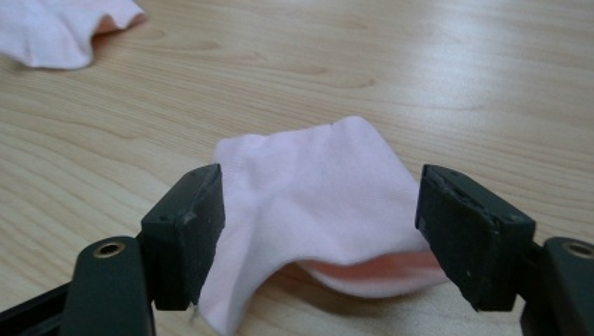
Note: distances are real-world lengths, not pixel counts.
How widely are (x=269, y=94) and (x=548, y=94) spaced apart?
0.557 feet

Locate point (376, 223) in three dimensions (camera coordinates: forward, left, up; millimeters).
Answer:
(106, -28, -19)

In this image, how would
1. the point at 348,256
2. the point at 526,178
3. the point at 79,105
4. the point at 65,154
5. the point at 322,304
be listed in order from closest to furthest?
the point at 348,256
the point at 322,304
the point at 526,178
the point at 65,154
the point at 79,105

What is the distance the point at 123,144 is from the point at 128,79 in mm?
61

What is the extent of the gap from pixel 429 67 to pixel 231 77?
0.433 ft

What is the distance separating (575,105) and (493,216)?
16.9 cm

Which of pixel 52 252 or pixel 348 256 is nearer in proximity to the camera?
pixel 348 256

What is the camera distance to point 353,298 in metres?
0.125

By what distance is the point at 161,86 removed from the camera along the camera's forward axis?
204 millimetres

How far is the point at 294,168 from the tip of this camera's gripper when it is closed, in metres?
0.036

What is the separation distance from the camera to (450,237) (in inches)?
3.15

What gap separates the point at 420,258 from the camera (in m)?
0.103

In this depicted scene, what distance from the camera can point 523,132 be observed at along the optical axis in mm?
168

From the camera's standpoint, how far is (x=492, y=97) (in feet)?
0.602

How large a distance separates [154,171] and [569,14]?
310 mm

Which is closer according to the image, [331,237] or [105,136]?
[331,237]

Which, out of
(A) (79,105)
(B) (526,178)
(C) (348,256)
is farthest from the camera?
(A) (79,105)

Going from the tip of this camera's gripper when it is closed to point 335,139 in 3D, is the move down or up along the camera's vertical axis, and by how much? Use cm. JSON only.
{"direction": "up", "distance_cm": 2.1}

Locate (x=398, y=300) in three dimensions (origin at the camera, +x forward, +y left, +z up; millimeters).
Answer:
(122, -41, -54)

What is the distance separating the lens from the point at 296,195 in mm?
127

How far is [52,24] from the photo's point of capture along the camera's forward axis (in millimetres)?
223

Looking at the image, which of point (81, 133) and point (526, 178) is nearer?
point (526, 178)

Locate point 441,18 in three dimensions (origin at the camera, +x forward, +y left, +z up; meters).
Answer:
(0.232, -0.111, 0.114)

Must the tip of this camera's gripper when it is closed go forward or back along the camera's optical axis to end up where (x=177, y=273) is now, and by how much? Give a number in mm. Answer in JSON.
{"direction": "back", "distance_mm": 46}

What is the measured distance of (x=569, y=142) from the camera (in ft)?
0.534

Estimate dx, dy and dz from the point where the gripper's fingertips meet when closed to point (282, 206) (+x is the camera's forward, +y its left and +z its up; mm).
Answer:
(10, 15, -9)

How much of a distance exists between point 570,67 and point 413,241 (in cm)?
19.1
